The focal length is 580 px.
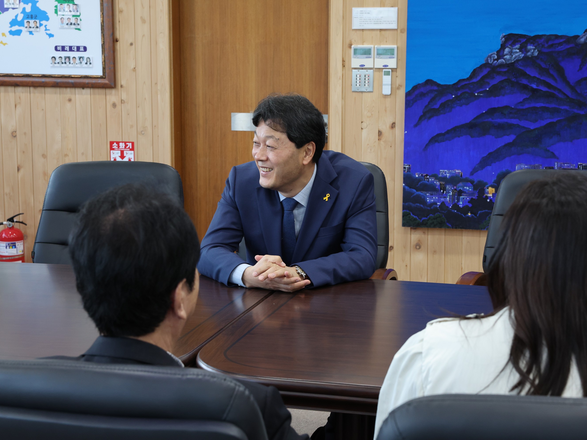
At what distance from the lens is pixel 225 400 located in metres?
0.55

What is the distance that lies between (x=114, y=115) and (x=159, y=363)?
339 cm

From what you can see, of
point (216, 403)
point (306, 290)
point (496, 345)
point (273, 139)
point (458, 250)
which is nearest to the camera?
point (216, 403)

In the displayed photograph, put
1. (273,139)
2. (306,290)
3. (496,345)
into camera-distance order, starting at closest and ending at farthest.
(496,345), (306,290), (273,139)

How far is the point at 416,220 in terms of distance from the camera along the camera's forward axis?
357 cm

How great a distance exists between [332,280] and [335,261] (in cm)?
7

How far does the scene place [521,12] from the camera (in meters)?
3.27

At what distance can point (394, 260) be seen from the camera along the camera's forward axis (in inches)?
145

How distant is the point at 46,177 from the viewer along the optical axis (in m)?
3.99

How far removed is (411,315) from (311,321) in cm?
27

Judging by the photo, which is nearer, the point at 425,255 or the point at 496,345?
the point at 496,345

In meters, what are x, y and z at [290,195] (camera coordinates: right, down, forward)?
(-0.01, -0.09, 2.16)

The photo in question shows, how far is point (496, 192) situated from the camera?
11.3 feet

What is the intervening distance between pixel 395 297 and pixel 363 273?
0.24 meters

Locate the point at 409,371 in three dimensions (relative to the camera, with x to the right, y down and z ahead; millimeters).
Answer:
(172, 225, 870)

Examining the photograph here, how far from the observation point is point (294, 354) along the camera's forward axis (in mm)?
1219

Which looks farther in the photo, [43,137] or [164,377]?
[43,137]

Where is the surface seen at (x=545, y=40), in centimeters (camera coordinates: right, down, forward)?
(140, -100, 328)

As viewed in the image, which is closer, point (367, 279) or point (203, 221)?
point (367, 279)

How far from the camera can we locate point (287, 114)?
2.10m

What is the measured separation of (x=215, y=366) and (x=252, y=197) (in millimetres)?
1034

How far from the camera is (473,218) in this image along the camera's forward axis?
350cm

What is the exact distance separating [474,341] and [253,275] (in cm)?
98
